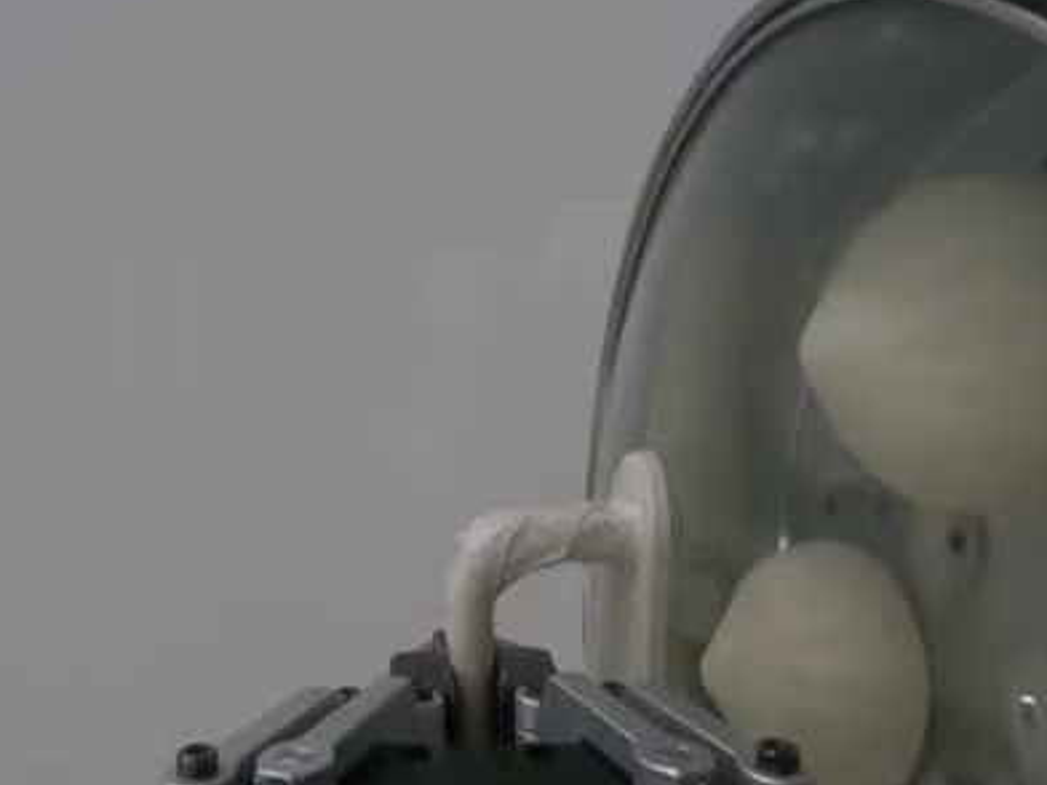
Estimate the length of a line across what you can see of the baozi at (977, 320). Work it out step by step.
True size ≈ 7.4 cm
Edges: (977, 174), (977, 513)
Size in pixels = 513 − 174 = 339 px
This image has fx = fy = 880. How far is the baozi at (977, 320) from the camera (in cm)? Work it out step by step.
Depth = focal length × true size / size in pixels = 880 × 7.4 / 339 = 19.2 cm
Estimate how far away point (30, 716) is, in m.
0.436
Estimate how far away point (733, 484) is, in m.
0.299
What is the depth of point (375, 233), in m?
0.455
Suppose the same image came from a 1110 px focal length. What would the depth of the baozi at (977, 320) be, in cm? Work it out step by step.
Depth = focal length × true size / size in pixels = 1110 × 7.4 / 339 = 24.2 cm
